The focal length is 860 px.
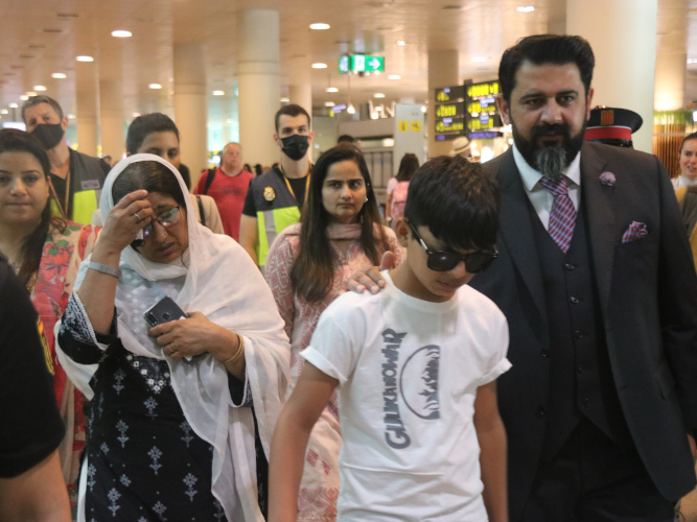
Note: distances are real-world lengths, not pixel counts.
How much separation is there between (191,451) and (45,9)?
12951mm

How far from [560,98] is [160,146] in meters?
2.84

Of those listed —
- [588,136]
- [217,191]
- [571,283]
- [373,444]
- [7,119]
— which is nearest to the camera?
[373,444]

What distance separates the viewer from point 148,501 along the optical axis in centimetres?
267

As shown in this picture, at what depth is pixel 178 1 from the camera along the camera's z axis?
43.7 ft

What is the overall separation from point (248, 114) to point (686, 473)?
1242 centimetres

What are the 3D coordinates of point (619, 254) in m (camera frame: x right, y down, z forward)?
(0.75, -0.02, 2.40)

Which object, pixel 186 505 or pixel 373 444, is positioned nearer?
pixel 373 444

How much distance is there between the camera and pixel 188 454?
2704mm

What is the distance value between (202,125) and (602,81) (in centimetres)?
1296

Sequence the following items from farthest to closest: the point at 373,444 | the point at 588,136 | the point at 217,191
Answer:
the point at 217,191
the point at 588,136
the point at 373,444

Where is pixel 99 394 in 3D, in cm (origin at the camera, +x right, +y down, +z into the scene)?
(-79, 42, 274)

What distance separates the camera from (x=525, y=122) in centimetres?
247

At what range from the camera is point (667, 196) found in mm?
2502

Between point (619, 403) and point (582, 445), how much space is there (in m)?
0.15

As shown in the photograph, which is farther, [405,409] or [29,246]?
[29,246]

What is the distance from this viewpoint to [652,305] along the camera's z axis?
2.45 m

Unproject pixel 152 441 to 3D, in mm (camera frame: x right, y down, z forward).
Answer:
(-607, 557, 2666)

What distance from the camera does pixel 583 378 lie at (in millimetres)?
2356

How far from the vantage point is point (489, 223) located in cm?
200

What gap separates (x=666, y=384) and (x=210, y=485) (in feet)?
4.61

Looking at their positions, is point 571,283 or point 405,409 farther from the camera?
point 571,283

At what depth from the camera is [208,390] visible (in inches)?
108
